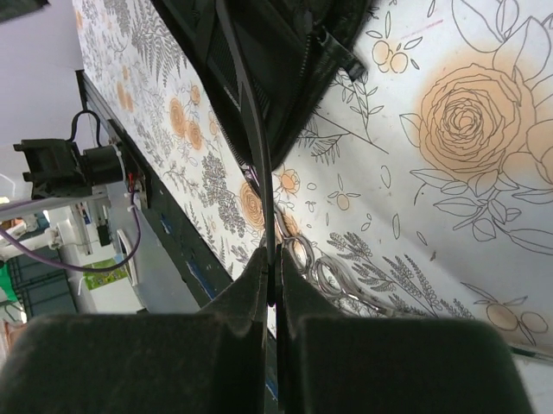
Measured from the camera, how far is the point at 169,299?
2.006 feet

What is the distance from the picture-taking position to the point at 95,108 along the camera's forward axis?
2.291 ft

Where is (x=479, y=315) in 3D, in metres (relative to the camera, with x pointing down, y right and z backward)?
(0.044, 0.085, -0.140)

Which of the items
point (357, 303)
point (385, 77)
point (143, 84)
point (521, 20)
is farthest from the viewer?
point (143, 84)

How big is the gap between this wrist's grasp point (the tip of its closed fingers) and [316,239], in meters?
0.07

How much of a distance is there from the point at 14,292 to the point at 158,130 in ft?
9.66

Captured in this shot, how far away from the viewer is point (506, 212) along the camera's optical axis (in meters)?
0.12

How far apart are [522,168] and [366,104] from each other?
0.07 metres

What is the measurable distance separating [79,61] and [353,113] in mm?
758

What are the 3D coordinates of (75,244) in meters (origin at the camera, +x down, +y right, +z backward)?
(0.145, -0.860, -1.439)

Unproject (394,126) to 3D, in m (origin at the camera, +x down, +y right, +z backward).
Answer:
(-0.037, 0.052, -0.149)

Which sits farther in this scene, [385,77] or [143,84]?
[143,84]

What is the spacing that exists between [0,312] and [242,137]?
123.60 inches

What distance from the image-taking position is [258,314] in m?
0.08

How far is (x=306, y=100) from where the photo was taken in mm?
178

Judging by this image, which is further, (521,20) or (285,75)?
(285,75)

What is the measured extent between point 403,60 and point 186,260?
1.269 ft

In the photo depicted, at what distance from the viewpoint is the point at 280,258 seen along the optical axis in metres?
0.12

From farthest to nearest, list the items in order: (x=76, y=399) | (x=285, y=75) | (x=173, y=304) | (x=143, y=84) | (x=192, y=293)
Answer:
(x=173, y=304) > (x=192, y=293) > (x=143, y=84) > (x=285, y=75) > (x=76, y=399)

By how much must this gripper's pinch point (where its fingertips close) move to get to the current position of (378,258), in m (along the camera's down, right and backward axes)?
(0.006, 0.054, -0.028)

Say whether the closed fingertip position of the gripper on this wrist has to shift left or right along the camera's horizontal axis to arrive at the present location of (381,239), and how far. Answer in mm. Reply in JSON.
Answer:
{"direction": "right", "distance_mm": 55}

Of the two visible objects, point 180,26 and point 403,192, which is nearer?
point 403,192

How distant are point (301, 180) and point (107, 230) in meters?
1.06

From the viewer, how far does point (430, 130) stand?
0.14 metres

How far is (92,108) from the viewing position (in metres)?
0.72

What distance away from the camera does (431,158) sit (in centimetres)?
13.9

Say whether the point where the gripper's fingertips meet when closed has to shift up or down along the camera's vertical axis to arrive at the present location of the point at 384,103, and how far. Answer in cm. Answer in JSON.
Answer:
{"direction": "up", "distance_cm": 6.7}
